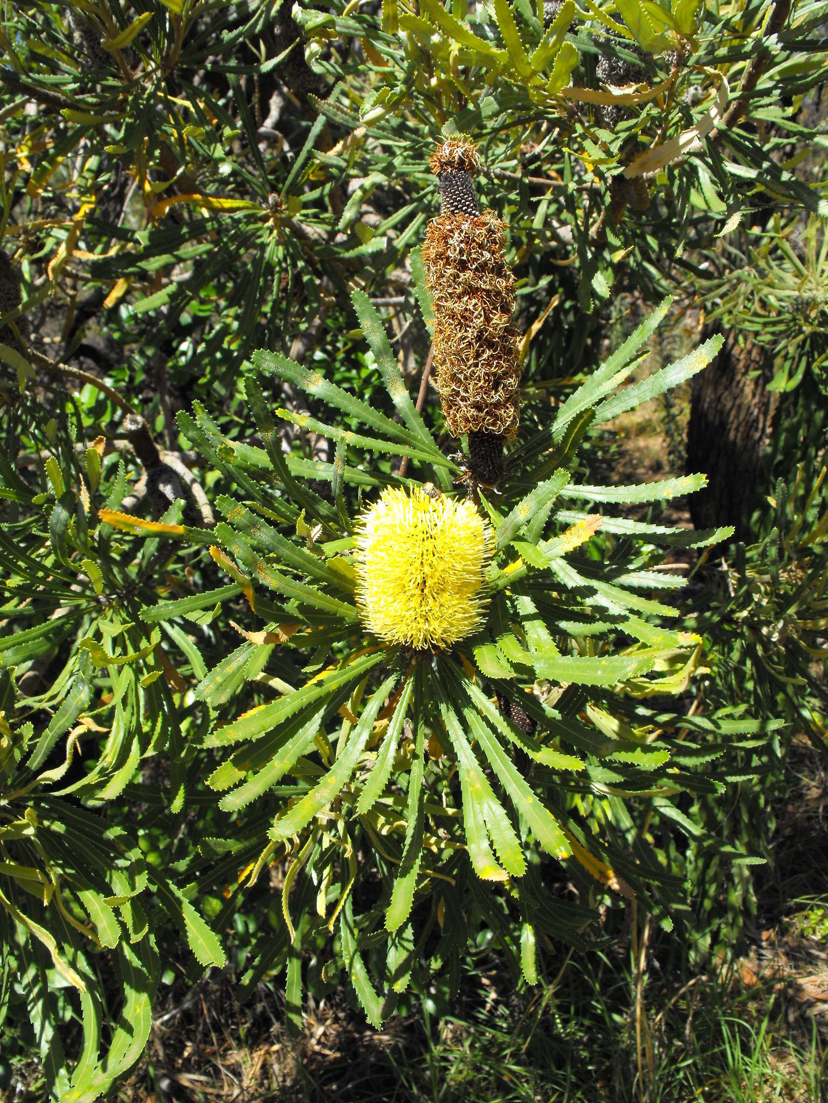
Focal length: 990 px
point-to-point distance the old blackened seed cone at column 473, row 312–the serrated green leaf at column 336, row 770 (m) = 0.28
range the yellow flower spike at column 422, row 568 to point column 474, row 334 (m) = 0.14
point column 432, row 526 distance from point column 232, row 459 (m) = 0.14
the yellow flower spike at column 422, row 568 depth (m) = 0.58
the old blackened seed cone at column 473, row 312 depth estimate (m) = 0.58
